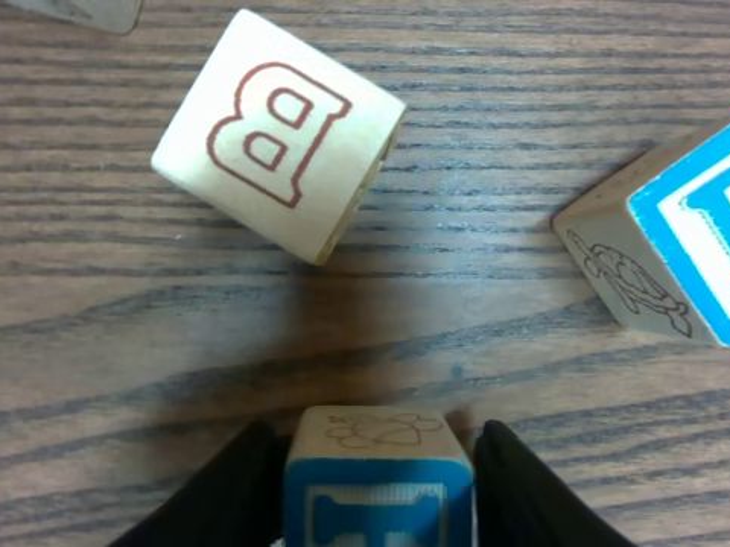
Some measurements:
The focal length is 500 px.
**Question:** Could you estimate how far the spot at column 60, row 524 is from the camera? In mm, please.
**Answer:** 106 mm

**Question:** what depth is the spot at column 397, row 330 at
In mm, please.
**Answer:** 108 mm

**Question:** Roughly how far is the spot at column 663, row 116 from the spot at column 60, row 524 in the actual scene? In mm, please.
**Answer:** 160 mm

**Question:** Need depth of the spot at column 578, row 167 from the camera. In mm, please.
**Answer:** 109 mm

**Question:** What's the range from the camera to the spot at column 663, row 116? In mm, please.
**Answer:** 109 mm

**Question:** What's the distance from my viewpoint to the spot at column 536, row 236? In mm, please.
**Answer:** 108 mm

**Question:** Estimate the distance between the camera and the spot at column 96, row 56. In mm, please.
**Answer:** 107 mm

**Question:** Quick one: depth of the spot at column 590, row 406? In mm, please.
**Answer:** 108 mm

